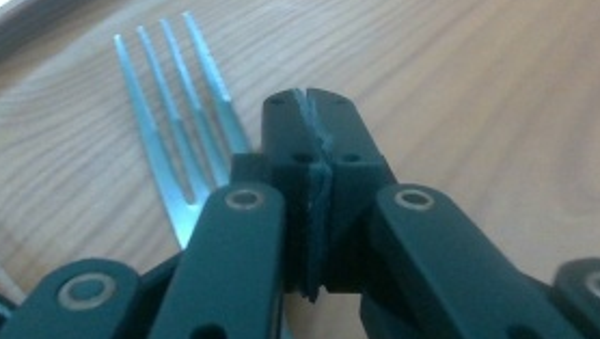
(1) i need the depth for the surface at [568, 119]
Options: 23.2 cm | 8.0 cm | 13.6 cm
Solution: 13.6 cm
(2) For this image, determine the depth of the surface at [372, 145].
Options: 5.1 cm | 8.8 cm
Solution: 8.8 cm
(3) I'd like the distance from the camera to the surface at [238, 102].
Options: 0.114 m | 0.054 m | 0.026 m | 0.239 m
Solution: 0.114 m
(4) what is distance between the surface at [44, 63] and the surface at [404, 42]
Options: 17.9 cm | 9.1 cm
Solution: 9.1 cm
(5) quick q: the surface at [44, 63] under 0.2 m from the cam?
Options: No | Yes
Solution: Yes
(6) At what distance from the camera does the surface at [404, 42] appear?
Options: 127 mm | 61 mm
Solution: 127 mm
